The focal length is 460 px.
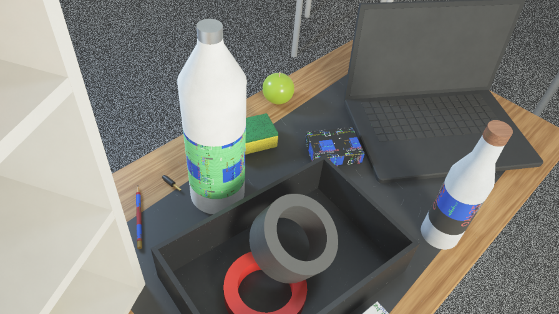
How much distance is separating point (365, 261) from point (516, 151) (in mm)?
396

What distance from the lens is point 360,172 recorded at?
0.81m

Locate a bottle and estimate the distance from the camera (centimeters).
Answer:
[213, 120], 58.2 centimeters

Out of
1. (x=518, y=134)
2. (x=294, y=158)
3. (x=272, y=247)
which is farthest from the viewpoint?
(x=518, y=134)

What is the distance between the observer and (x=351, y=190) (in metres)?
0.70

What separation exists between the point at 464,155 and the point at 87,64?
69.75 inches

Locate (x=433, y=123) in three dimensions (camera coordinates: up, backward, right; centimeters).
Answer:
(6.6, -89.7, 30.1)

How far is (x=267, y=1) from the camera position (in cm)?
256.7

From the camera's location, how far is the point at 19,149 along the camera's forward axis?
1.515 ft

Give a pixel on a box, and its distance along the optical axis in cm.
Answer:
(335, 146), 81.4 cm

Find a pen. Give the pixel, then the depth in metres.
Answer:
(138, 219), 0.704 metres

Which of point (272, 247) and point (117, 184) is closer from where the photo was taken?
point (272, 247)

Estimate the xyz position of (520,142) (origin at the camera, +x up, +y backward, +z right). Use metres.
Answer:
(0.028, -0.876, 0.460)

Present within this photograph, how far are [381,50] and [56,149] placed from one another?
24.40 inches

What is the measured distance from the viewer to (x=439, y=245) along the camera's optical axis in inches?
27.90

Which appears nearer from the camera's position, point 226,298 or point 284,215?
point 226,298

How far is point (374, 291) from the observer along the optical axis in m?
0.64

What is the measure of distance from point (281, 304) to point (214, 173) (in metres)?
0.20

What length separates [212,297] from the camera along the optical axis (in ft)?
2.07

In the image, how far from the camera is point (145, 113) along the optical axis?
188.1 centimetres
